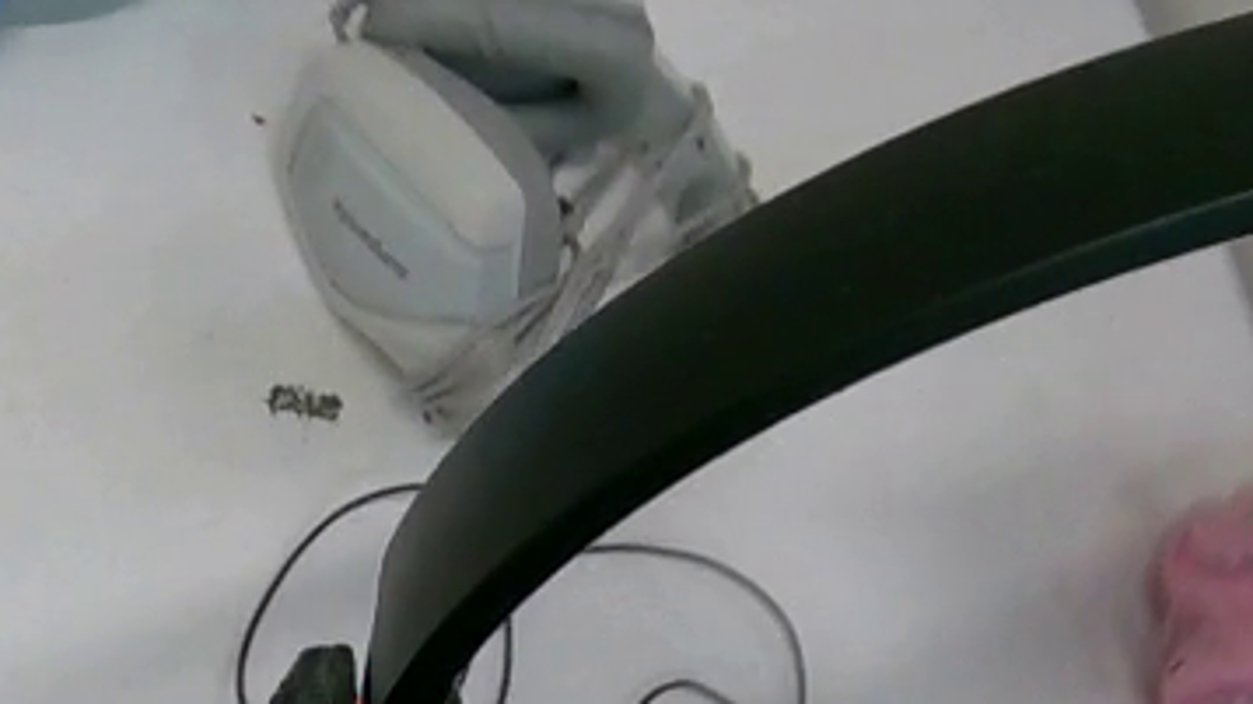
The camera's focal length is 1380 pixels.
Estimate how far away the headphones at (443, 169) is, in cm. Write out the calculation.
Real size ≈ 14.7 cm
Edges: (309, 270), (645, 18)
Size in the image = √((645 - 309)² + (270 - 18)²) = 420 px
Depth = focal length × real size / size in the image = 1380 × 14.7 / 420 = 48.3 cm
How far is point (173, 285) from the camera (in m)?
0.492
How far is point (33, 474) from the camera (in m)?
0.460
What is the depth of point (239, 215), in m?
0.508
